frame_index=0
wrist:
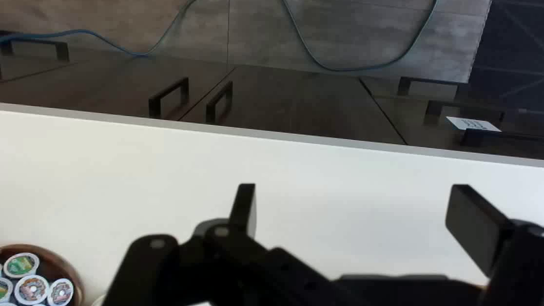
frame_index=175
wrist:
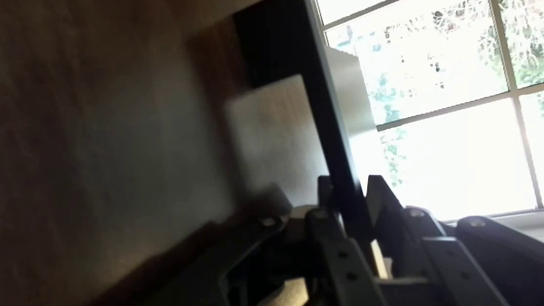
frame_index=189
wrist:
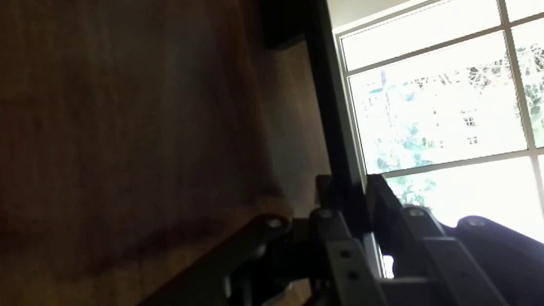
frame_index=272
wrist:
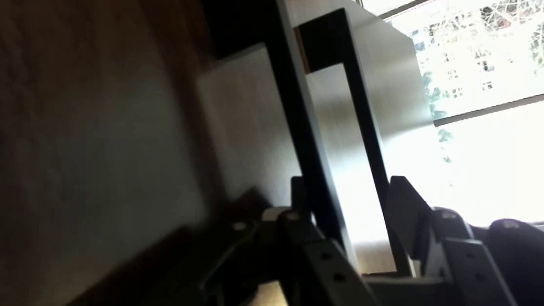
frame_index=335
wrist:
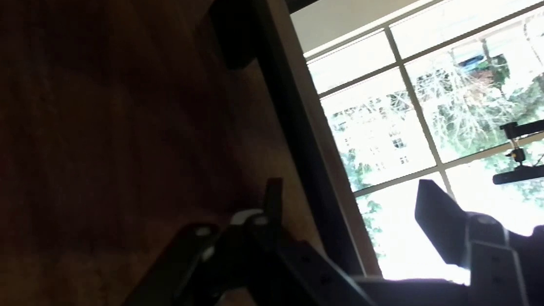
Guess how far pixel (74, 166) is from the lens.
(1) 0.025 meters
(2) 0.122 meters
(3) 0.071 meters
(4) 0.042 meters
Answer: 2
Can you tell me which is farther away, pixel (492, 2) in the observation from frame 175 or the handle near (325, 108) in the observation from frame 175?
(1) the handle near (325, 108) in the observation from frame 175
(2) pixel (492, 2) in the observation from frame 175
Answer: 2
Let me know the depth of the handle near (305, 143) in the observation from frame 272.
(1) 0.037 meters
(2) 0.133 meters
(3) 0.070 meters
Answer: 2
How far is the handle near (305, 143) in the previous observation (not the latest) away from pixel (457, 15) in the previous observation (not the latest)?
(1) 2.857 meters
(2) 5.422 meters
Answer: 1
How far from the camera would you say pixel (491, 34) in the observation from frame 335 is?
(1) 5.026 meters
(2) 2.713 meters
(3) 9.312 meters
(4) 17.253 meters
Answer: 2
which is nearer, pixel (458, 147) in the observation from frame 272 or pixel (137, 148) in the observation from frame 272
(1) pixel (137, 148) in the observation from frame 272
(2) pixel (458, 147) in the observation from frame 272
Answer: 1
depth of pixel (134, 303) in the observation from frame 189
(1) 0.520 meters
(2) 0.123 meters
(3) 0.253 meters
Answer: 2
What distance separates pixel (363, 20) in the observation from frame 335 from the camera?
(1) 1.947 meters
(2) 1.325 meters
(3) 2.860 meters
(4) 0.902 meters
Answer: 3
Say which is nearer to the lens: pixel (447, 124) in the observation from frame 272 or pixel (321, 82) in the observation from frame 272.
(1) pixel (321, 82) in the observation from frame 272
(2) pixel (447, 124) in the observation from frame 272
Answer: 1
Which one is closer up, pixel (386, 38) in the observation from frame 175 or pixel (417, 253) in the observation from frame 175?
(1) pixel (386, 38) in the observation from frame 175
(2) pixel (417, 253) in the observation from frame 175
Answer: 2
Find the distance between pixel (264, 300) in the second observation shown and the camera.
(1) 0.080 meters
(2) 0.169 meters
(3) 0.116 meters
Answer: 3
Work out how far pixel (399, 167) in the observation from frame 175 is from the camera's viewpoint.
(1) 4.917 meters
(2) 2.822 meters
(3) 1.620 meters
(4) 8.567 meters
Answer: 2
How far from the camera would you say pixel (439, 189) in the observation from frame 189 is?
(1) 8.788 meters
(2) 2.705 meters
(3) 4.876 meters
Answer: 2
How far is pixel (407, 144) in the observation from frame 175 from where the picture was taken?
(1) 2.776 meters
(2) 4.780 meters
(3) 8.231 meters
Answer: 1
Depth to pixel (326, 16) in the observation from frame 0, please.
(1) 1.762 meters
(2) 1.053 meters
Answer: 1
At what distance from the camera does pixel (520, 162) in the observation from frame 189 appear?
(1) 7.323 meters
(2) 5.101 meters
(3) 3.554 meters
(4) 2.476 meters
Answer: 4
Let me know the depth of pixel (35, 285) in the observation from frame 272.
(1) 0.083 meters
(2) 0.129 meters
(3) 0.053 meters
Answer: 1
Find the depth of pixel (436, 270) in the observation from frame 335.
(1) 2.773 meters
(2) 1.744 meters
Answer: 1
